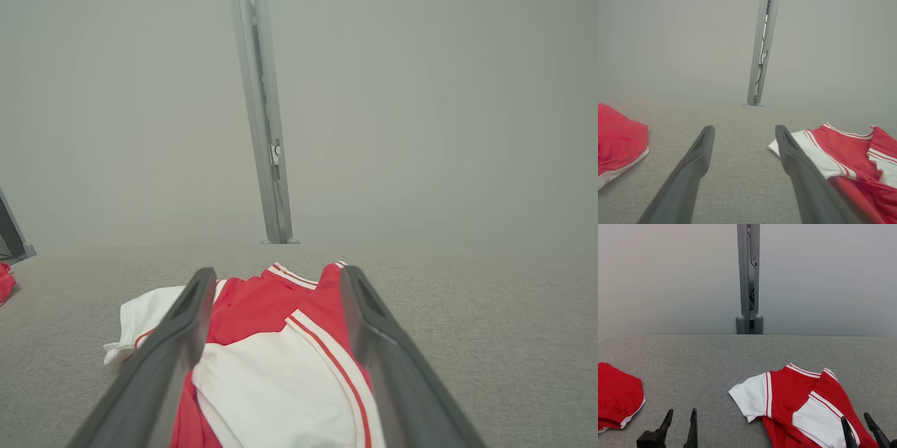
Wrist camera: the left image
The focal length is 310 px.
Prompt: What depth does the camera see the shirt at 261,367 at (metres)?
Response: It's 0.200 metres away.

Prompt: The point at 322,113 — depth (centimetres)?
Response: Close to 68.9 centimetres.

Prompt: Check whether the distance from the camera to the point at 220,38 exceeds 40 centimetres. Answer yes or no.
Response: yes

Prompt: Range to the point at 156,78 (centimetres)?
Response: Roughly 72.1 centimetres.

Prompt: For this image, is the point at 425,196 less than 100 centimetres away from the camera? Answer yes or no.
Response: yes

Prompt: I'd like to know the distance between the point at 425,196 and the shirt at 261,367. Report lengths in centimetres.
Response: Around 60.1 centimetres, point to point.

